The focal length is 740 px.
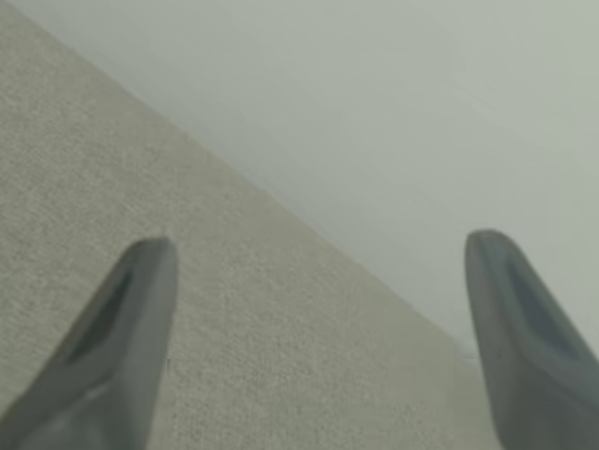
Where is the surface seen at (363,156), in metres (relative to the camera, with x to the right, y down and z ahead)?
(0.058, -0.063, 0.668)

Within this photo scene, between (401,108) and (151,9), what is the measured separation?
0.734ft

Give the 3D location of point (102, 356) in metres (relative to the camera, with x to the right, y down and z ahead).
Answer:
(-0.022, 0.015, 0.086)

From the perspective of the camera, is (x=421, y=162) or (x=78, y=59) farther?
(x=421, y=162)

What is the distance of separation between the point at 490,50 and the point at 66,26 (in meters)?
0.346

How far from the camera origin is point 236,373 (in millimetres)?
329

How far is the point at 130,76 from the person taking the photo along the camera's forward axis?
61.4 centimetres

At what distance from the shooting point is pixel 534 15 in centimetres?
59.6

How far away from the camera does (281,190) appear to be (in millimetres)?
684

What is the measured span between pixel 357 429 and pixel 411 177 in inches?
13.93

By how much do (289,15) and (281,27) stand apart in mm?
12

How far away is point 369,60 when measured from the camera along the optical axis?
2.016ft

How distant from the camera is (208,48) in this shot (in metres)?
0.603

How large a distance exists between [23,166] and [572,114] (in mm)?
502

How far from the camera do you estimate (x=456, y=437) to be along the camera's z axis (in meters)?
0.446

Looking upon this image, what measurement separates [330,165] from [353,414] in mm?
332

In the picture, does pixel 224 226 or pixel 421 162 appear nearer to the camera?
pixel 224 226

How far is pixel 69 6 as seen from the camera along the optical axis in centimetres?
57.9

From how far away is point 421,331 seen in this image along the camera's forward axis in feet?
1.689

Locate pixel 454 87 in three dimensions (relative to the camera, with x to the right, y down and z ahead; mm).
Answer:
(135, -120, 631)
